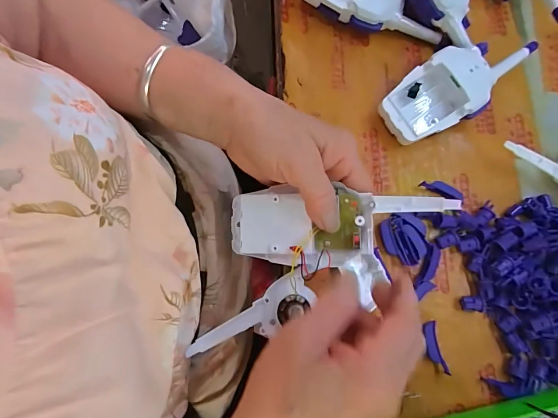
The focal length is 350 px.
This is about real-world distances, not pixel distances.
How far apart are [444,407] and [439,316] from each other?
7.3 centimetres

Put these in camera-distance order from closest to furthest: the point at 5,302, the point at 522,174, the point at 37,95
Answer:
the point at 5,302, the point at 37,95, the point at 522,174

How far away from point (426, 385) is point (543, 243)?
15.6 cm

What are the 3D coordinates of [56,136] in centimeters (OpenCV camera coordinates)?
(-10.8, -3.5, 17.0)

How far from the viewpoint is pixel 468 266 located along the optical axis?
311 mm

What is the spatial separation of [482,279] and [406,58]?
229 mm

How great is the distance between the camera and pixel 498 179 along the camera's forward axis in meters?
0.344

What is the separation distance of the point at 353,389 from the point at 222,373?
163mm

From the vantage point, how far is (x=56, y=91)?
18.2 centimetres

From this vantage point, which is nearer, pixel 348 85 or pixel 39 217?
pixel 39 217

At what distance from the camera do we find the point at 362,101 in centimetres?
34.6

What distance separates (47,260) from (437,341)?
290 mm

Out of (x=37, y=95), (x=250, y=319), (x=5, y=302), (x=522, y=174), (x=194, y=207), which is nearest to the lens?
(x=5, y=302)

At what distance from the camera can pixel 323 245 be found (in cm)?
26.8

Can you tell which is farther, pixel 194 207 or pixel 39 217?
pixel 194 207

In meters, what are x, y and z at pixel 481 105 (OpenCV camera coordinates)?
(0.185, -0.094, 0.320)

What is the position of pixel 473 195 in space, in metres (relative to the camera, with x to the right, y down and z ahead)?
(0.185, -0.013, 0.334)

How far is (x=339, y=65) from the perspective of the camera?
35.4 cm

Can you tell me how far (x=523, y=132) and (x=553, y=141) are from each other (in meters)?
0.029

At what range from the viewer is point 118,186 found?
20.2cm

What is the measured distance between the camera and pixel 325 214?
0.809ft

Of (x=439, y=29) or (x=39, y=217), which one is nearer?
(x=39, y=217)

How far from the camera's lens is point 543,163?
1.046 ft
